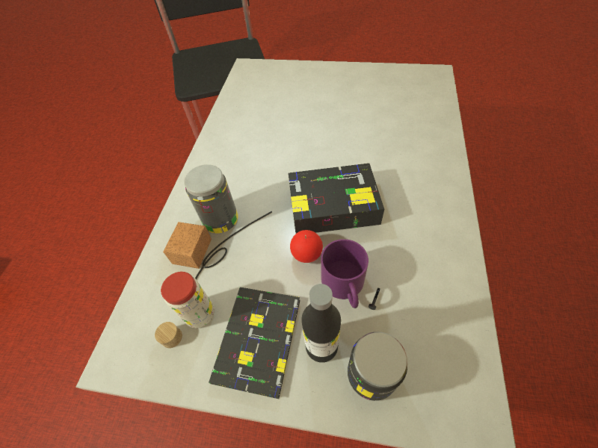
> Is it the case that the book at x=256, y=343 lies farther from the camera than the jar at x=377, y=366?
[A] No
[B] Yes
[B] Yes
> Which would the camera see as farther away: the bottle at x=321, y=325 or the spot at x=271, y=123?
[A] the spot at x=271, y=123
[B] the bottle at x=321, y=325
[A] the spot at x=271, y=123
> 200 centimeters: is the mug at x=344, y=266 farther than that from the camera?
[A] No
[B] Yes
[A] No
> Identify whichever of the spot at x=223, y=220 and the spot at x=354, y=302 lies farther from the camera.
[A] the spot at x=223, y=220
[B] the spot at x=354, y=302
[A] the spot at x=223, y=220
> Depth of the spot at x=179, y=7 from the viewer?
[A] 314.4 centimeters
[B] 626.7 centimeters
[C] 157.7 centimeters
[D] 79.1 centimeters
[C] 157.7 centimeters
> Check: the spot at x=327, y=261 nearer than 30 centimeters to camera?
[A] No
[B] Yes
[A] No
> How far from the jar at x=377, y=366 is the bottle at x=321, y=325?
[A] 20.5 centimeters
[B] 10.9 centimeters
[B] 10.9 centimeters
> Tell me the distance between the camera and the spot at x=223, y=184.
[A] 70.4 centimeters
[B] 111.1 centimeters
[A] 70.4 centimeters
